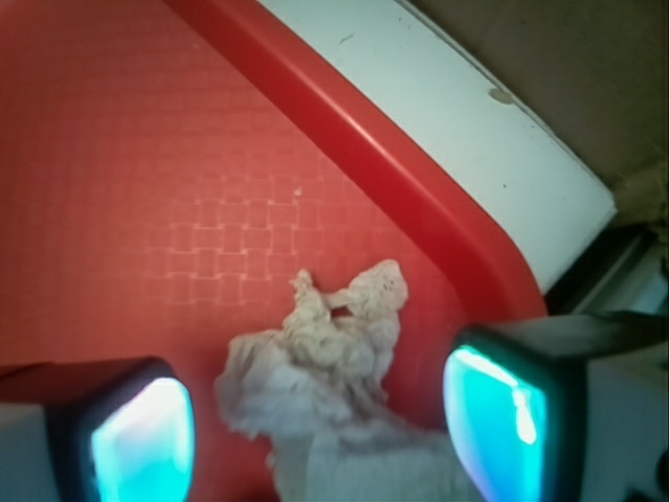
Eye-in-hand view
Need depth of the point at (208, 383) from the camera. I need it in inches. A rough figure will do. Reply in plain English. Maybe 4 inches.
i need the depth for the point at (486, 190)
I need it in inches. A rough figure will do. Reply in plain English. Roughly 5 inches from the viewpoint.
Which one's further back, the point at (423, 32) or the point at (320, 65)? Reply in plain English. The point at (423, 32), I'd say.
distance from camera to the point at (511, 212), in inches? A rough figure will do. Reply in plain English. The point at (511, 212) sits about 5 inches away.
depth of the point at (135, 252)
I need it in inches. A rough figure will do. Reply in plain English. It's roughly 4 inches from the lens.
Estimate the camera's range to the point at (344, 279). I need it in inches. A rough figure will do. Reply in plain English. Close to 4 inches.
